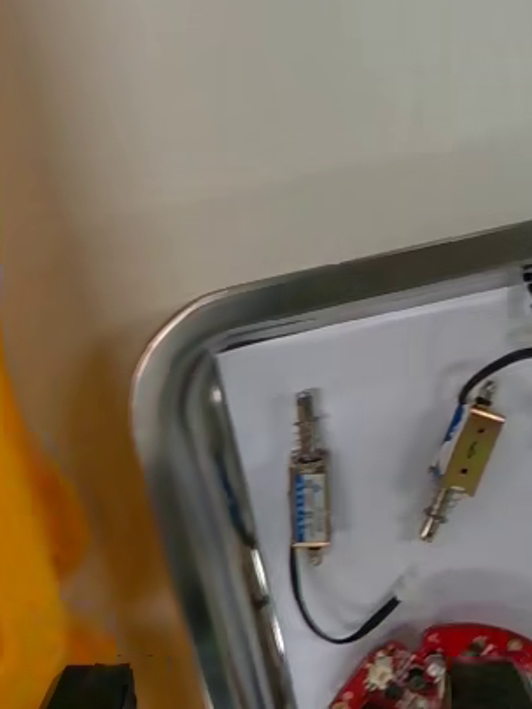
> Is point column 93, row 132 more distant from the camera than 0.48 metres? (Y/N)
N
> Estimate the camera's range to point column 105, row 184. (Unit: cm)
Roughly 22.7 centimetres.
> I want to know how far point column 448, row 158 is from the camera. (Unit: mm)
234 millimetres or so.
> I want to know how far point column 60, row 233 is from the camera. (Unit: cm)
Roughly 22.8 centimetres from the viewpoint.
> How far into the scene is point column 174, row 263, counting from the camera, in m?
That's 0.232 metres.
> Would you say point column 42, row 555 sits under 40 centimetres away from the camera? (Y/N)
Y
